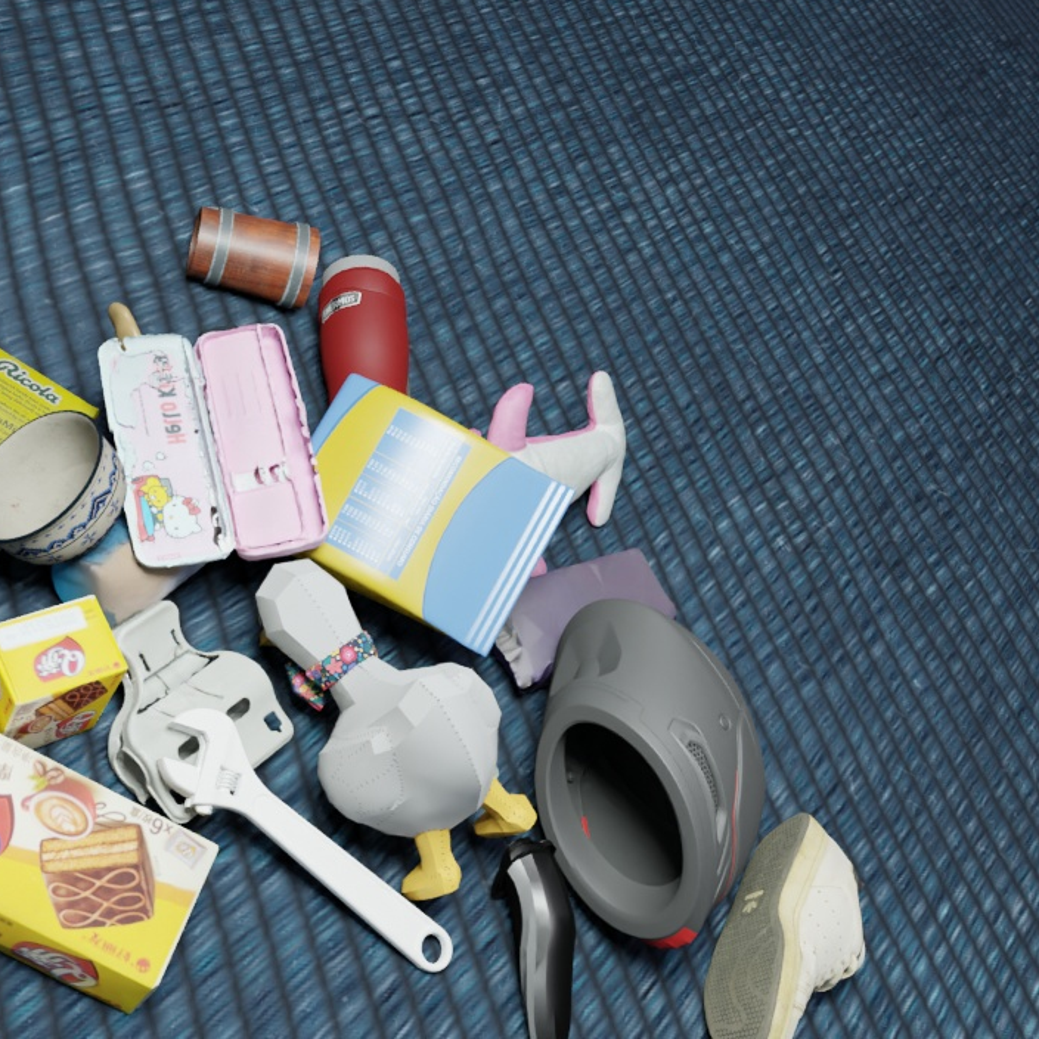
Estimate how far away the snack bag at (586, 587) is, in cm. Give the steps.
Edges: (495, 649), (654, 573)
True span ~ 15.8 cm
Span in pixels = sqrt((654 - 495)**2 + (649 - 573)**2) = 176 px
Focal length ~ 1350 px
Distance = focal length * true span / span in pixels = 1350 * 15.8 / 176 = 121.2 cm
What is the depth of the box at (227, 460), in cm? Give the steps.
Edges: (208, 332), (253, 560)
True span ~ 18.1 cm
Span in pixels = sqrt((253 - 208)**2 + (560 - 332)**2) = 232 px
Distance = focal length * true span / span in pixels = 1350 * 18.1 / 232 = 105.3 cm
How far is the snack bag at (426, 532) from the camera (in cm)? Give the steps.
Edges: (313, 432), (541, 557)
True span ~ 21.1 cm
Span in pixels = sqrt((541 - 313)**2 + (557 - 432)**2) = 260 px
Distance = focal length * true span / span in pixels = 1350 * 21.1 / 260 = 109.6 cm
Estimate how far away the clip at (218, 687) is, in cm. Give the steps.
Edges: (132, 615), (254, 770)
True span ~ 14.5 cm
Span in pixels = sqrt((254 - 132)**2 + (770 - 615)**2) = 197 px
Distance = focal length * true span / span in pixels = 1350 * 14.5 / 197 = 99.4 cm
